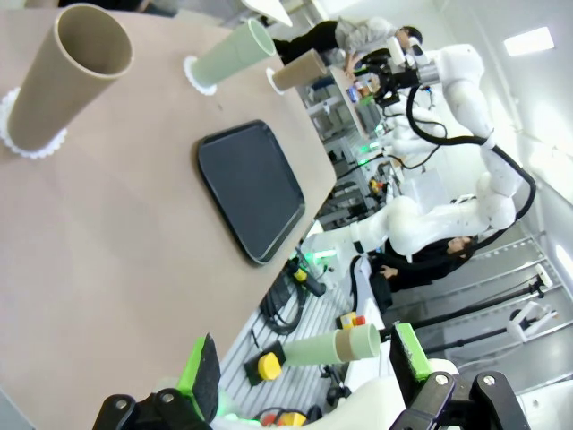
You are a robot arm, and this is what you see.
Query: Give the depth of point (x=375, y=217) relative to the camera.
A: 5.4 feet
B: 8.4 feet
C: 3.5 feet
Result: C: 3.5 feet
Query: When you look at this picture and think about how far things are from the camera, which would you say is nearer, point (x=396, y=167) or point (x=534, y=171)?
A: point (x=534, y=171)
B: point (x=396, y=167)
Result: B: point (x=396, y=167)
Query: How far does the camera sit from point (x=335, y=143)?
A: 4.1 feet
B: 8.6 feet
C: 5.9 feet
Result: B: 8.6 feet
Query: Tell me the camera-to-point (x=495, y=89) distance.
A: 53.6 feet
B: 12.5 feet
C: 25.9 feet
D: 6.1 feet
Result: B: 12.5 feet
